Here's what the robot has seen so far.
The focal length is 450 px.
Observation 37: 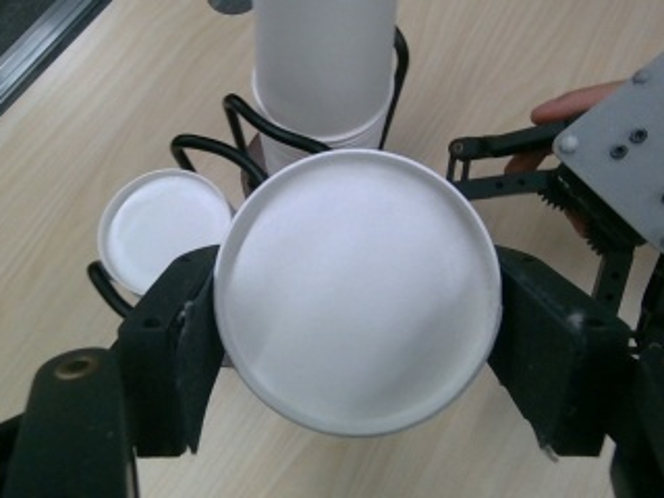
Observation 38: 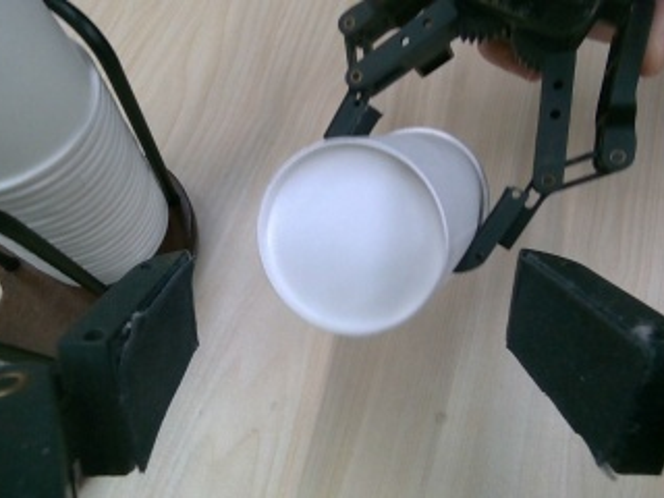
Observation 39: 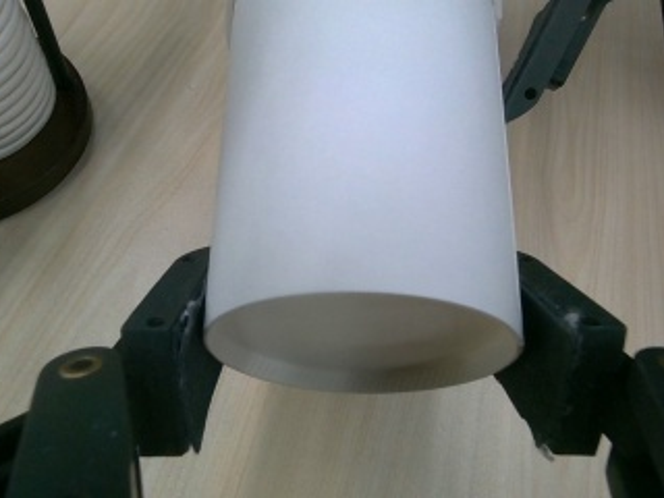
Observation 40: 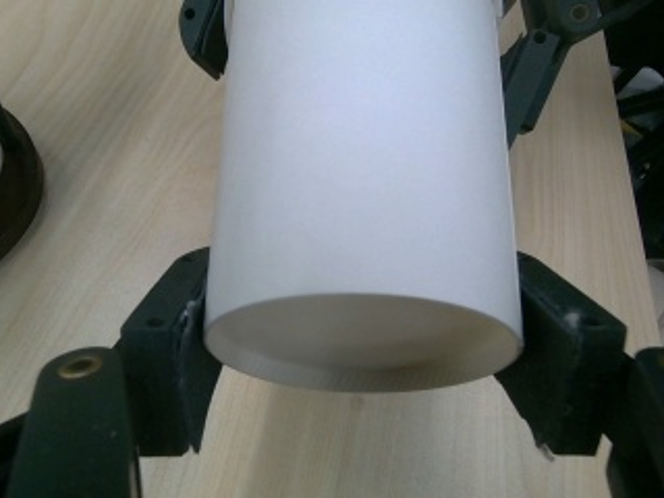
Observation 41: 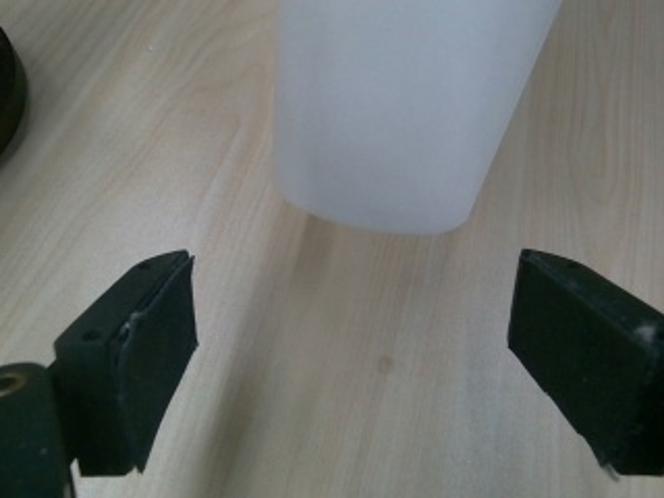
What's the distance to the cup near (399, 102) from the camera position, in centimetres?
9.3
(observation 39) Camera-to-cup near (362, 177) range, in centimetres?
6.3
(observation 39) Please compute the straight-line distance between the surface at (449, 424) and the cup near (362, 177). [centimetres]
14.5
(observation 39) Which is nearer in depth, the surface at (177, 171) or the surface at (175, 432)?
surface at (175, 432)
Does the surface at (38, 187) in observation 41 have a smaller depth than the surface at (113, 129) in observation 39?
yep
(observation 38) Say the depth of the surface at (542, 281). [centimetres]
8.8
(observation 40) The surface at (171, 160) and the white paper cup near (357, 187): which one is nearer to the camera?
white paper cup near (357, 187)
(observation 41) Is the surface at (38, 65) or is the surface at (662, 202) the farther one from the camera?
surface at (662, 202)
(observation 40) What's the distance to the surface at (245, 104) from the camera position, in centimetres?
7.4
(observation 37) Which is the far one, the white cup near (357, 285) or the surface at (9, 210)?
surface at (9, 210)
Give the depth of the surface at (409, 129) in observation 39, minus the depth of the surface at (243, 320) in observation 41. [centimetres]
-8.6
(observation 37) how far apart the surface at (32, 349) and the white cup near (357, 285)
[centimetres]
30.2
